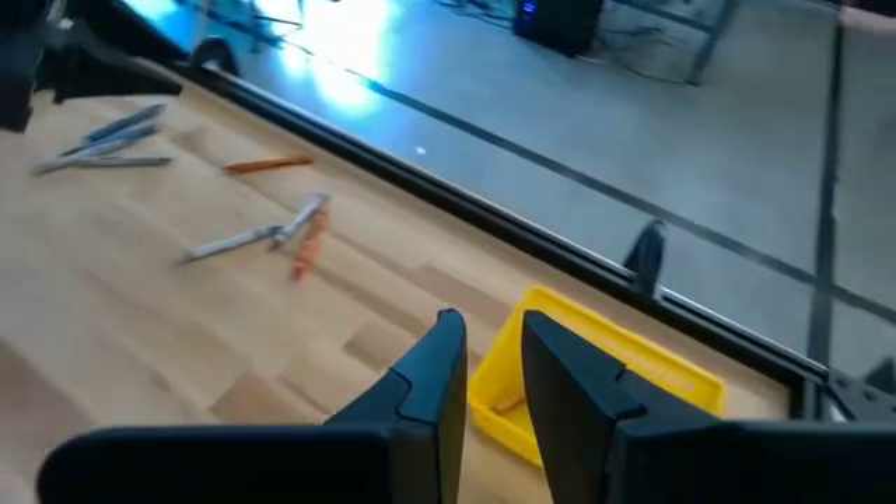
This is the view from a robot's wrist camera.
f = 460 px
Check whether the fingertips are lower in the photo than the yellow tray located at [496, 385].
No.
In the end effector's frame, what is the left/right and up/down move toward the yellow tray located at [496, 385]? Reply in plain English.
It's 0.7 inches to the right and 6.0 inches down.
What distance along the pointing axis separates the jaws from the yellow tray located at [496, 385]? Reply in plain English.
The yellow tray is 7.0 inches ahead.
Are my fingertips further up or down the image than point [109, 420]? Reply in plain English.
In the image, the fingertips appear further up.
